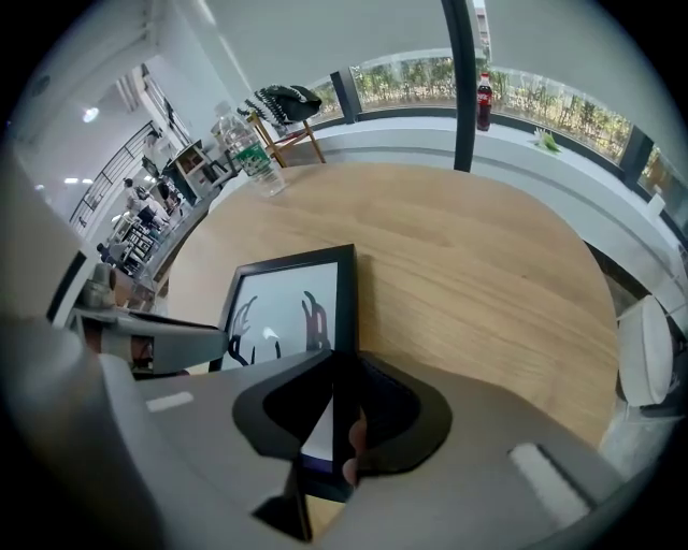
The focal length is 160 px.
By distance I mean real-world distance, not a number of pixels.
Straight-line distance, pixel 459,157 to pixel 307,288: 524 millimeters.
Of pixel 286,158 and pixel 398,193, nearest the camera position is pixel 398,193.
In the real scene, pixel 345,262 and pixel 398,193 are separated by 146 millimeters, point to point.
The scene depth at pixel 214,255 is 298 millimeters.
Of pixel 345,262 and pixel 459,157, the shallower in depth is pixel 345,262.
Pixel 286,158 and pixel 214,255 are 1364 millimeters apart.
